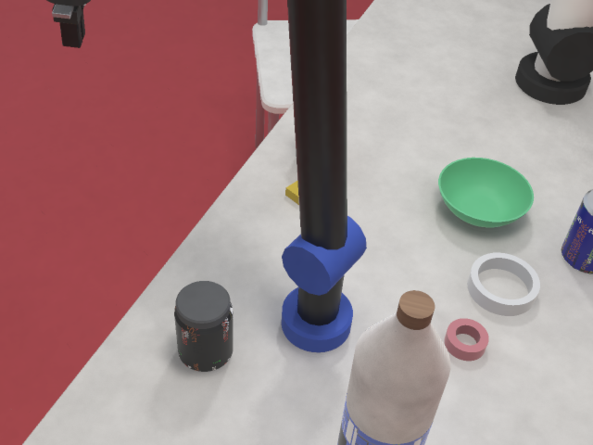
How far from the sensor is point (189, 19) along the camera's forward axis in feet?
9.954

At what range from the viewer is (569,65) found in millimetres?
1326

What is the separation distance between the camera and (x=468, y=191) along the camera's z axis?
118.8 cm

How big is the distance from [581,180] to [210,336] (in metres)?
0.701

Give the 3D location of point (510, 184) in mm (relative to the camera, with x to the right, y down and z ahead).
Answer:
(337, -60, 1173)

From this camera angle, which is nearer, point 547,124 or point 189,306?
point 189,306

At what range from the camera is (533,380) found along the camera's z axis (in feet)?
3.112

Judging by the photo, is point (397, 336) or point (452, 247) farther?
point (452, 247)

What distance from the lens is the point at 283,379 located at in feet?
3.050

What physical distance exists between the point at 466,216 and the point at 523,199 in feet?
0.377

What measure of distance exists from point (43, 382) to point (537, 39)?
4.452 feet

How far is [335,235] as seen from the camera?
33.07 inches

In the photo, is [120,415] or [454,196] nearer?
[120,415]

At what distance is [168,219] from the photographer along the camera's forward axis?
87.66 inches

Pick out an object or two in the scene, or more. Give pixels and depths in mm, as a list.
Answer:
- bottle [396, 377]: 646 mm
- bowl [485, 192]: 1188 mm

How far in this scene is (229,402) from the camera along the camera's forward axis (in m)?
0.902

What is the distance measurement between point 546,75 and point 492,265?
18.91 inches

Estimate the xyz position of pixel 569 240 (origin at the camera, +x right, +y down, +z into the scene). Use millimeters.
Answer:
(394, 26, 1076)
